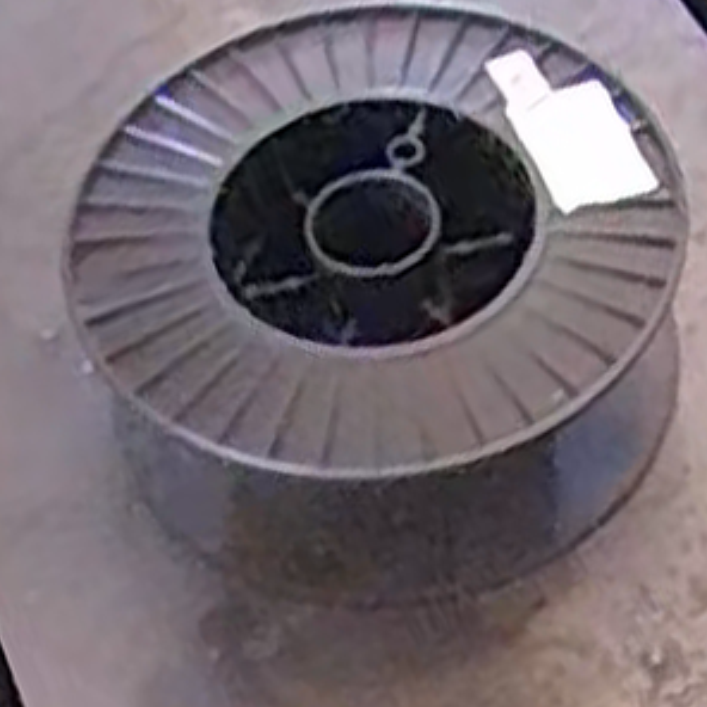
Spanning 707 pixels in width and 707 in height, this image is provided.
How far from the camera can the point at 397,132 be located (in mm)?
803

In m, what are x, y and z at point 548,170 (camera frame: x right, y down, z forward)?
(0.083, -0.077, 0.777)

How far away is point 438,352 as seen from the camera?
730 mm

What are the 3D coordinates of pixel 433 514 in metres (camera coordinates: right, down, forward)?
(0.034, 0.070, 0.777)

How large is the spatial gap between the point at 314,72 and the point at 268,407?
17.8 cm

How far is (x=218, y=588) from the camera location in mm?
781

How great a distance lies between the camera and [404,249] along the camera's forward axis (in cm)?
78.5

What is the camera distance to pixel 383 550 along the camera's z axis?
0.771 meters

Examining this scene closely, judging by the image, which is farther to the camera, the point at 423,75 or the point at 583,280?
the point at 423,75

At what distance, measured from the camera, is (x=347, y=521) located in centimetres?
77.5

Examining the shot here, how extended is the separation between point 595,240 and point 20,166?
330 millimetres

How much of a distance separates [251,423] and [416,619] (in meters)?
0.109

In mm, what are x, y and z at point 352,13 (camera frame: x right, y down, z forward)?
(0, -150, 822)

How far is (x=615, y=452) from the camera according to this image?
0.800 meters

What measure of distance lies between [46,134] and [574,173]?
0.283m

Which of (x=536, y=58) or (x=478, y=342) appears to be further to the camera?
(x=536, y=58)

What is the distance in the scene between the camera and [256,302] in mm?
759

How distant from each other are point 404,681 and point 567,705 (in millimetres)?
68

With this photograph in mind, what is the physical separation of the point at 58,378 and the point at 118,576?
132 mm

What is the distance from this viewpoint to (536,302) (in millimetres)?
738
